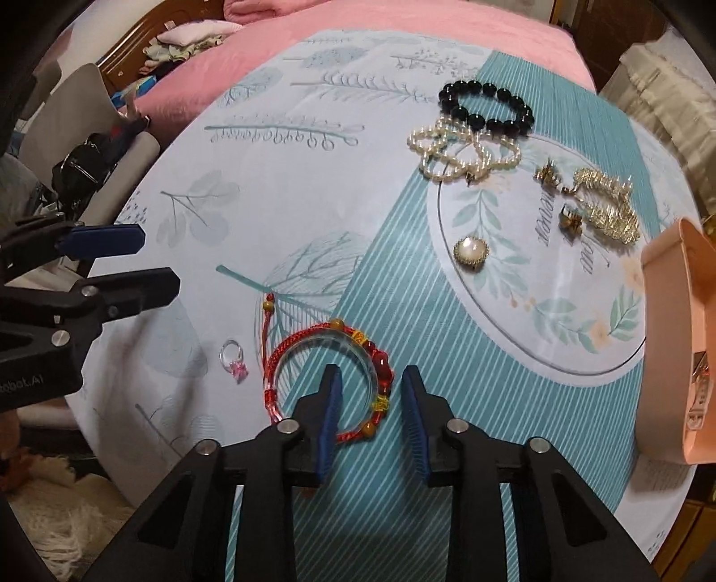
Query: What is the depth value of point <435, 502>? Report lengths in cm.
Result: 11.6 cm, roughly.
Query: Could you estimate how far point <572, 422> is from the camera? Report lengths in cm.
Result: Its depth is about 11.7 cm.
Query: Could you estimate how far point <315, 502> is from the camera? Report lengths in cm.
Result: Around 12.3 cm.
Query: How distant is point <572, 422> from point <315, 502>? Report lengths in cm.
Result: Estimated: 15.5 cm.
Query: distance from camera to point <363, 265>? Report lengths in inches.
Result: Maybe 6.0 in.
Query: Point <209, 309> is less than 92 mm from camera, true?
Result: Nope
